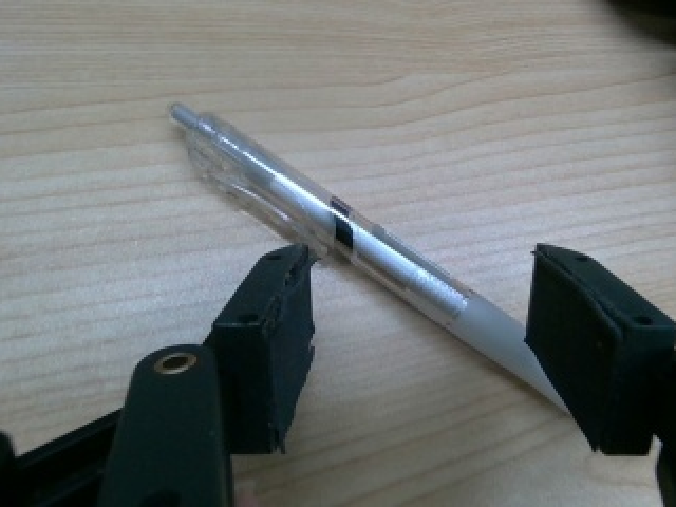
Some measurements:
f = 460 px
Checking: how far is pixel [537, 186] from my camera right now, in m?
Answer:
0.140 meters.
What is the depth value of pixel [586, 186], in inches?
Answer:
5.6 inches.
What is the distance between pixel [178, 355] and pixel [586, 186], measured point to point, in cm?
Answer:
13.3 centimeters.
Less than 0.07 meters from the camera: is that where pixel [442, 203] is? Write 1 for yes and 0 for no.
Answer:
0
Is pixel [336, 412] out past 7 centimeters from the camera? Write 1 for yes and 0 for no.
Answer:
1
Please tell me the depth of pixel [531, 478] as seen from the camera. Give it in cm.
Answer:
10.1 centimeters.
